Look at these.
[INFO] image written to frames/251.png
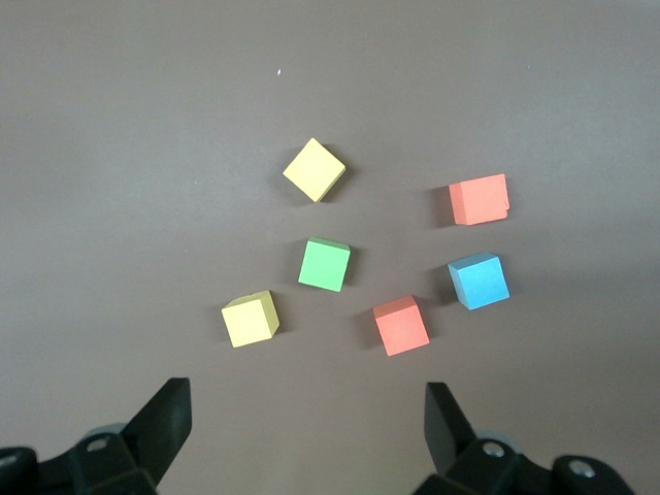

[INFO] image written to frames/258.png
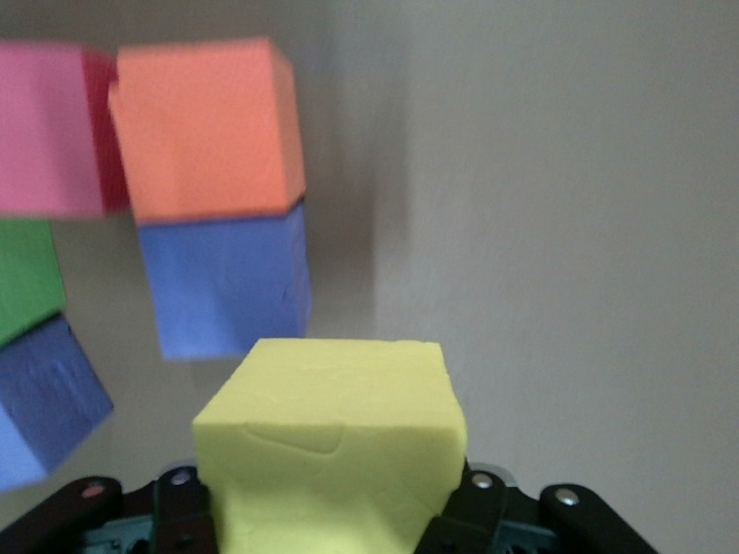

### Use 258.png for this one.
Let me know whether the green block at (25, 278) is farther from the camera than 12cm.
yep

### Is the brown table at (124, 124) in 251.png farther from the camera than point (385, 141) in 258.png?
yep

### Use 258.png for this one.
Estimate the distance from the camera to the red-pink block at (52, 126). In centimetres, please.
16.0cm

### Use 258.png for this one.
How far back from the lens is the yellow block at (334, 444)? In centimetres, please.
10.3cm

